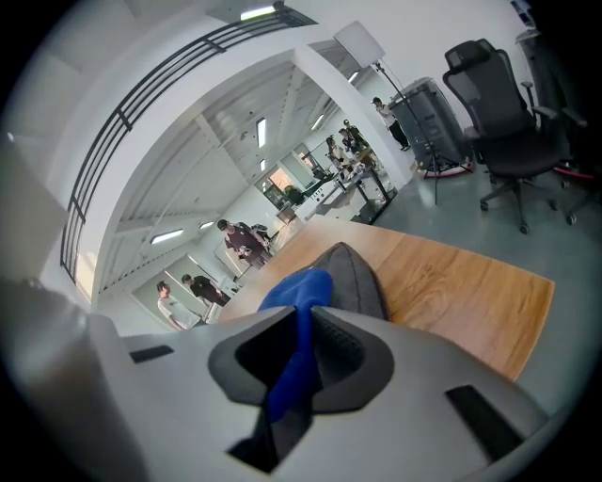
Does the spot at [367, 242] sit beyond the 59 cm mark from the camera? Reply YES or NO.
NO
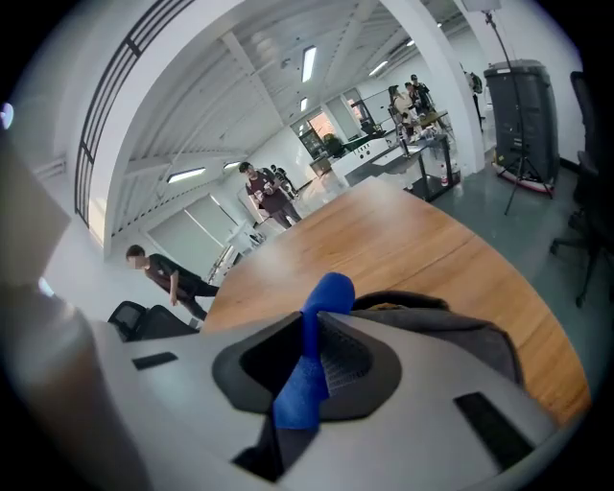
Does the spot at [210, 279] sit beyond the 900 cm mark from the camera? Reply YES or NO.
NO
